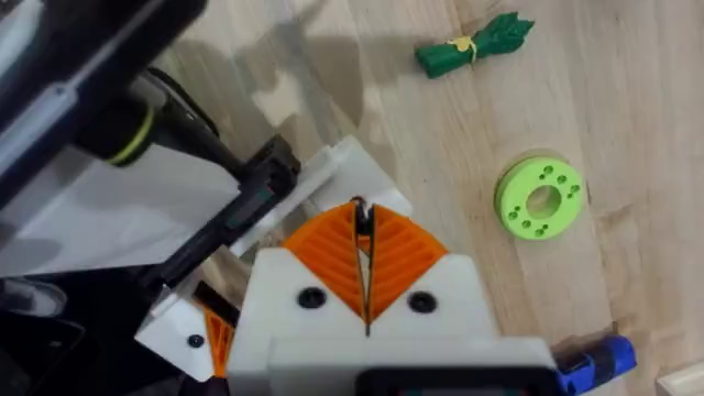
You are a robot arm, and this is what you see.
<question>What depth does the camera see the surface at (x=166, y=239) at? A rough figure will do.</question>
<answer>19 centimetres</answer>
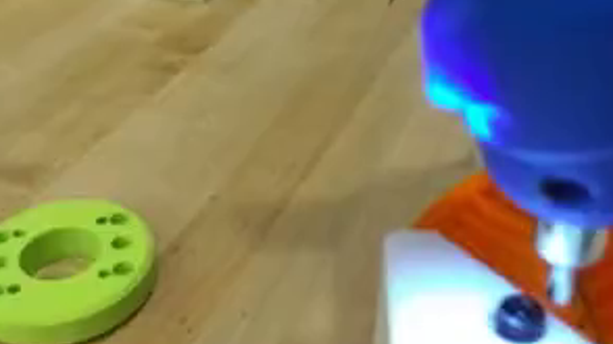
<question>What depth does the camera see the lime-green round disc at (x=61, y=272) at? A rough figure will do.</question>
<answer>39 centimetres</answer>
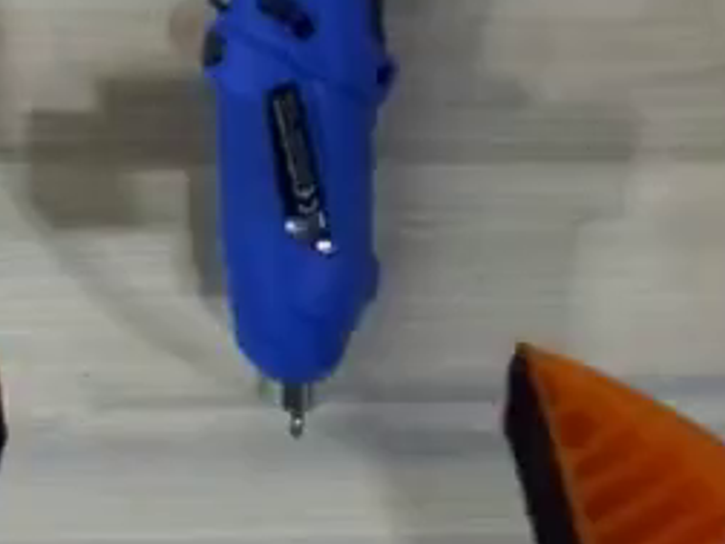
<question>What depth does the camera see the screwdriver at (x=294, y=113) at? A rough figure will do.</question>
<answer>29 centimetres</answer>
